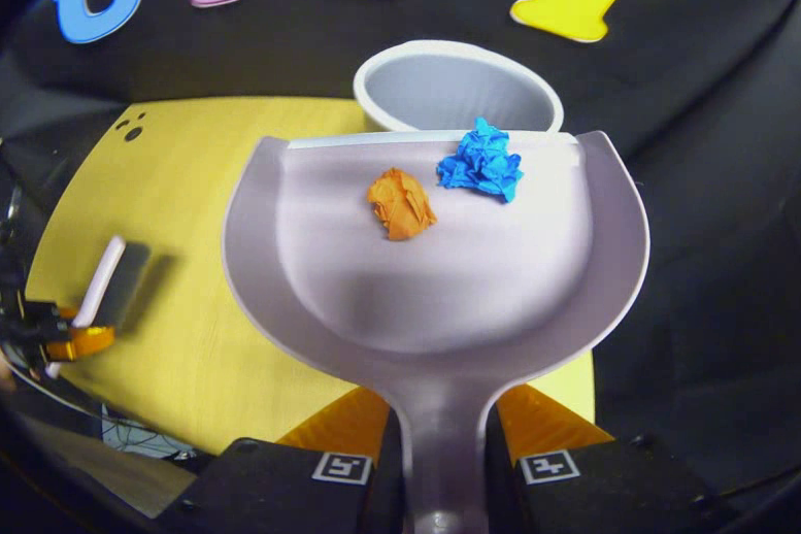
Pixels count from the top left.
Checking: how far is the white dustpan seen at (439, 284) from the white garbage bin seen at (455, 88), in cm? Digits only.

36.4

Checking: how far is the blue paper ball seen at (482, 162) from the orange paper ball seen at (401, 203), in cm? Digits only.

5.1

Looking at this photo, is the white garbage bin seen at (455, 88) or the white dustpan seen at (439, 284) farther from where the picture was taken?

white garbage bin

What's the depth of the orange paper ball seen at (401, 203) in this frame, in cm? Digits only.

17.7

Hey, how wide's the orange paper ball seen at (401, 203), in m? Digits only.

0.030

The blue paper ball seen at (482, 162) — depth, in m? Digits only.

0.176

